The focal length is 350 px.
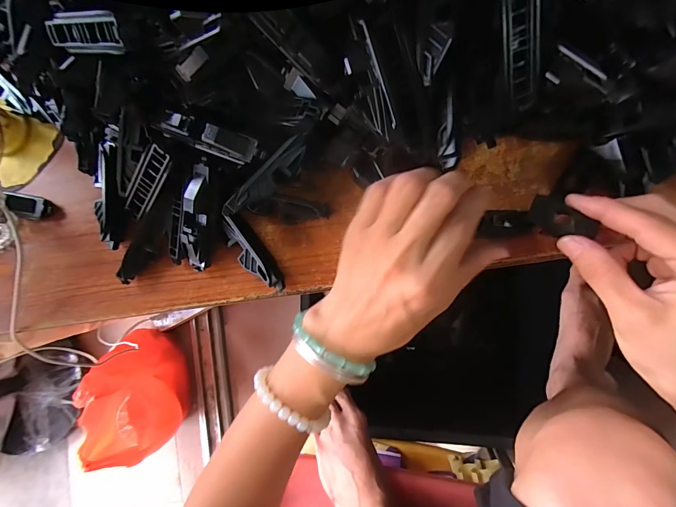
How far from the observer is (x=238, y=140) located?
0.228 meters

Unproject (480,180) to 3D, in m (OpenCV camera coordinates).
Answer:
(0.102, -0.053, 0.258)

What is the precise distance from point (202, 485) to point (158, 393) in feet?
1.896

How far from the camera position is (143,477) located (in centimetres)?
109.9

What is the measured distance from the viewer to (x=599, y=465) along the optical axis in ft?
0.607

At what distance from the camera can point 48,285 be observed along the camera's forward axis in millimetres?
290

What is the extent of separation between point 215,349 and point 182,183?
0.711 meters

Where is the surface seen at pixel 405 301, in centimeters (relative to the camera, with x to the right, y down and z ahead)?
(3.6, 2.6, 19.2)

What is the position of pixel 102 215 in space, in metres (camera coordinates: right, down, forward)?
(-0.184, -0.030, 0.273)

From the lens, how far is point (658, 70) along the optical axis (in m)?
0.201

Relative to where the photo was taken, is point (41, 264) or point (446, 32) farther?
point (41, 264)

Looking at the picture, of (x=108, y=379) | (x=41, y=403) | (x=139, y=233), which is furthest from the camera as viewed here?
(x=41, y=403)

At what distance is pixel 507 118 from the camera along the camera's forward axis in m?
0.219

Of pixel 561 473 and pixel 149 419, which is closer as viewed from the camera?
pixel 561 473

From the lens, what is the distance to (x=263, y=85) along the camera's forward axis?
236 mm

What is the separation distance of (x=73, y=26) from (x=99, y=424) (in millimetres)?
802

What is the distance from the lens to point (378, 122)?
0.195 meters

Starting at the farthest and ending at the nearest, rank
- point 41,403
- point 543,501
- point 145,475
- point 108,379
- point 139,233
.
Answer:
point 145,475, point 41,403, point 108,379, point 139,233, point 543,501

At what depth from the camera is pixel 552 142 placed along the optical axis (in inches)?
9.95

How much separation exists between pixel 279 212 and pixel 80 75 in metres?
0.157

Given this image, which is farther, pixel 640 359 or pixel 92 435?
pixel 92 435

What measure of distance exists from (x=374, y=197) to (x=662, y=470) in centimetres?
20.0

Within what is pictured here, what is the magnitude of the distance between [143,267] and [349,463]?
330mm
